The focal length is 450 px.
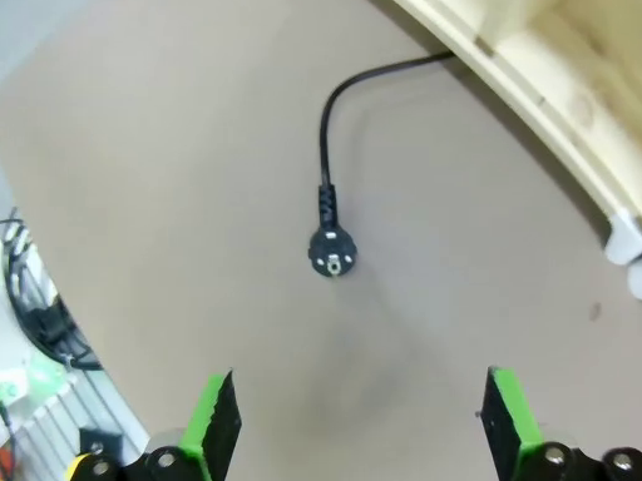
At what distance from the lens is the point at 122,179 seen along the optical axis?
0.39 meters

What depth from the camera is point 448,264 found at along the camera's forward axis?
1.150ft

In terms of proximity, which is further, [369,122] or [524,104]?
[369,122]

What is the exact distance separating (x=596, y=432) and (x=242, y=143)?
1.300 feet

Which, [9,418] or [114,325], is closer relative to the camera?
[114,325]

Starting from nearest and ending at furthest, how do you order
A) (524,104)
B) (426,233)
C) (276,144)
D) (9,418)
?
(524,104), (426,233), (276,144), (9,418)

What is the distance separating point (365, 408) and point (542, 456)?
26.3 cm

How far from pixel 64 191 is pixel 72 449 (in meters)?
0.34

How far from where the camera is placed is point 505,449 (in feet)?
0.34

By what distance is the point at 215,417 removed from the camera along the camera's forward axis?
11.6 centimetres

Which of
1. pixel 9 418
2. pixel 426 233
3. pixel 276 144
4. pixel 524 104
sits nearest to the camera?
pixel 524 104

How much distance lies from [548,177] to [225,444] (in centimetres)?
34.3

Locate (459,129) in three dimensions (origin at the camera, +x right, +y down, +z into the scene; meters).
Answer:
(0.118, -0.096, 0.370)

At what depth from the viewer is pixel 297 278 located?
360 mm

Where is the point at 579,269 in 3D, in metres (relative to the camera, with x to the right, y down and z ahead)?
(0.216, 0.023, 0.338)

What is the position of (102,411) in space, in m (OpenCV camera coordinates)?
(-0.274, 0.208, 0.492)

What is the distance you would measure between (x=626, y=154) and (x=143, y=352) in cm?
42.0

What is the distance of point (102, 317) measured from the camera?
0.37 meters

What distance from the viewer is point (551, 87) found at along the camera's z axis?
0.30 meters

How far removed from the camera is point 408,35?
1.285 feet

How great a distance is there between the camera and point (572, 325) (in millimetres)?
331

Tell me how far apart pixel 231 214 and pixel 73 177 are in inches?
6.90

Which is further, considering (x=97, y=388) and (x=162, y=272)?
(x=97, y=388)
